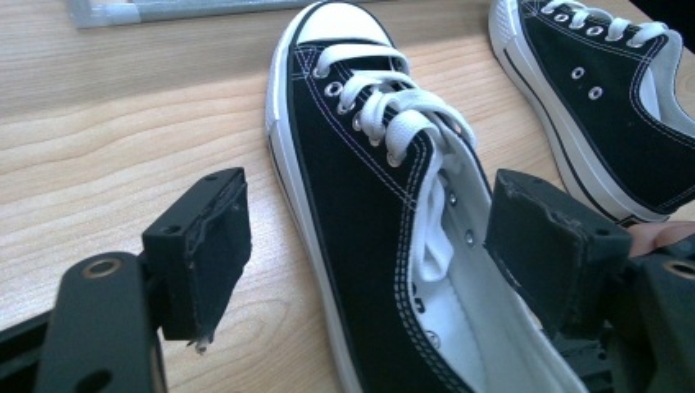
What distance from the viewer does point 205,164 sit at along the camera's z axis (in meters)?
0.189

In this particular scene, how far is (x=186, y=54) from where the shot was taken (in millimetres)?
222

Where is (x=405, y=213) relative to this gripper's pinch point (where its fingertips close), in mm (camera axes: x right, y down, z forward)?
(17, 11, 28)

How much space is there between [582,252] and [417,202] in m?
0.068

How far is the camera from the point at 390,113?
15.3cm

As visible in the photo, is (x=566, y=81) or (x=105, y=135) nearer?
(x=105, y=135)

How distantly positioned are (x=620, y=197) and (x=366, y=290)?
19.1 cm

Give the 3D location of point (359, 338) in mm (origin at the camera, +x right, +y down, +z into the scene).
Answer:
(5, 57, 143)

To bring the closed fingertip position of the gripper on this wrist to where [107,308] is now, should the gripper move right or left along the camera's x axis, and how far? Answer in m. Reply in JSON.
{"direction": "left", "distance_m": 0.045}

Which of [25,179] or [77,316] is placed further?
[25,179]

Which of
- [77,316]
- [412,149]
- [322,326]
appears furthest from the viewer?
[322,326]

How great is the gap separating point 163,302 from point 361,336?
89mm

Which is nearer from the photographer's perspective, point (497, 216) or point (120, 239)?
point (497, 216)

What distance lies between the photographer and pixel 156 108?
0.197m

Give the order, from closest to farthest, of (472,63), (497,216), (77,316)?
(77,316)
(497,216)
(472,63)

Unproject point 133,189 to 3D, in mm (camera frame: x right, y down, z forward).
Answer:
(-104, -4, 172)

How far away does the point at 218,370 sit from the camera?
0.145 meters

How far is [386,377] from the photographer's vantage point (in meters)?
0.128

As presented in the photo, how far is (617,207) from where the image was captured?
0.751ft

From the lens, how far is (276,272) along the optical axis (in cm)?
17.1

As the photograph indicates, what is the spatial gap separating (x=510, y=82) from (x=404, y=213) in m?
0.239

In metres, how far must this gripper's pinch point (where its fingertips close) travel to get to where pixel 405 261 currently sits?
0.040

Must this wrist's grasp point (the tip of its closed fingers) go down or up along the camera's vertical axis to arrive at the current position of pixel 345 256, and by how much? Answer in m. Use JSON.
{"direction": "down", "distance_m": 0.031}

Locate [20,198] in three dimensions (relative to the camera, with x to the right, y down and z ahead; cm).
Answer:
(-14.4, 0.1, 15.5)

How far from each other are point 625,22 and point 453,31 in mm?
129

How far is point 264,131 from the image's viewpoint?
8.28 inches

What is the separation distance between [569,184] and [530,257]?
0.696 ft
